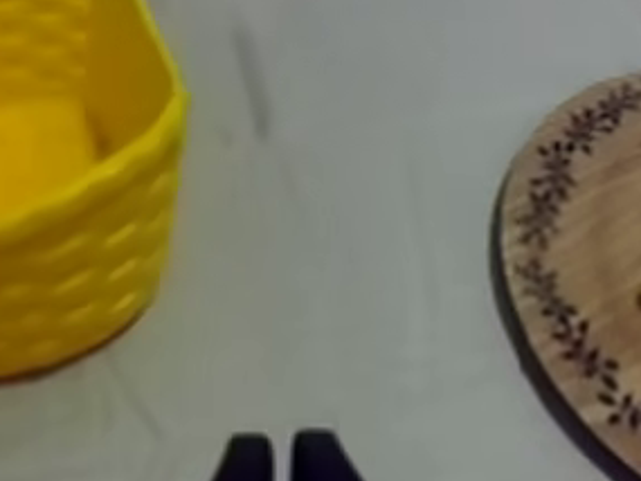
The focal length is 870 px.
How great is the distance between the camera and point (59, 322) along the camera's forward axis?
1.249 feet

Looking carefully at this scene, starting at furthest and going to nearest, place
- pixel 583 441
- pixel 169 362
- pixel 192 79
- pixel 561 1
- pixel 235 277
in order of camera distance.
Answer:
pixel 561 1 → pixel 192 79 → pixel 235 277 → pixel 169 362 → pixel 583 441

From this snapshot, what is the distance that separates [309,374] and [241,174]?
14.1cm

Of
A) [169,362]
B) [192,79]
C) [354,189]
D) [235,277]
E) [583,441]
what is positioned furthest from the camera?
[192,79]

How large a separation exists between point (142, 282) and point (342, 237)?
11.4cm

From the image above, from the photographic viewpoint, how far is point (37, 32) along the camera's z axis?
50.6 centimetres

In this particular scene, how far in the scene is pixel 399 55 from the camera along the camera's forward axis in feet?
1.86

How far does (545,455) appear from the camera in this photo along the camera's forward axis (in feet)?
1.23

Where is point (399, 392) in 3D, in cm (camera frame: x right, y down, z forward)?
(3.7, 7.0, 40.0)

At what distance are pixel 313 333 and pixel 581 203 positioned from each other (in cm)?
16.5

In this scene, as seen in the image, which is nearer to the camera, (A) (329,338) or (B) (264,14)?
(A) (329,338)

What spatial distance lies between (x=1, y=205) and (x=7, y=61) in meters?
0.10

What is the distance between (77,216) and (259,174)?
175mm

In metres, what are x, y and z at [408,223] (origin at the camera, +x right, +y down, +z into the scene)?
(0.047, -0.009, 0.468)

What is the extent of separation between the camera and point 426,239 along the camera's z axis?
46.1cm

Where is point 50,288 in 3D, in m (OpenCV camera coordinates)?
(-0.114, 0.020, 0.358)

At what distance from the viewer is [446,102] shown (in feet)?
1.75

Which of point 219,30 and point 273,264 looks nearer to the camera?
point 273,264

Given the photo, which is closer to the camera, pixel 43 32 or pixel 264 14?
pixel 43 32

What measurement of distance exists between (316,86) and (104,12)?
0.14 m

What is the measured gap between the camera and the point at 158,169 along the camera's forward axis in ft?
1.18

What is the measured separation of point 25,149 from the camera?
50.8cm

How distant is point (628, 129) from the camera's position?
501 millimetres
